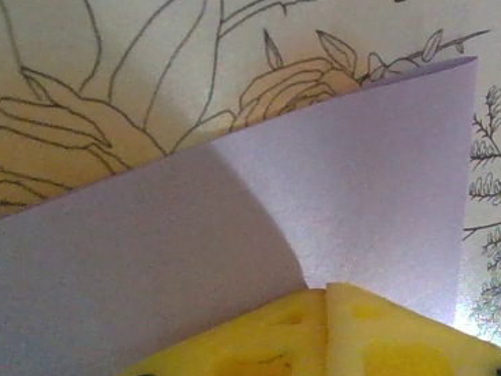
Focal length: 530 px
Q: Tell me whether the lilac paper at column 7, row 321 is left or right of the end effector.
A: left
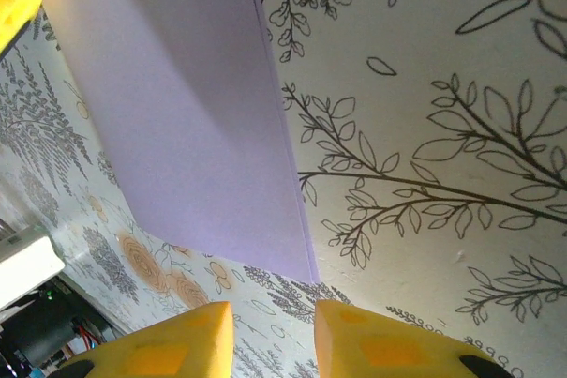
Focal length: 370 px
Q: Tell me whether the lilac paper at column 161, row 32 is left or right of the end effector.
A: left
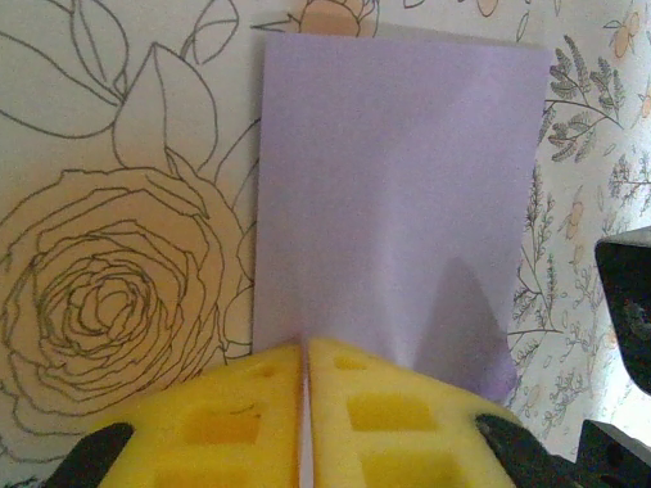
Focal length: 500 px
Q: Tell me whether the lilac paper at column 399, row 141 is left or right of the end effector.
A: right
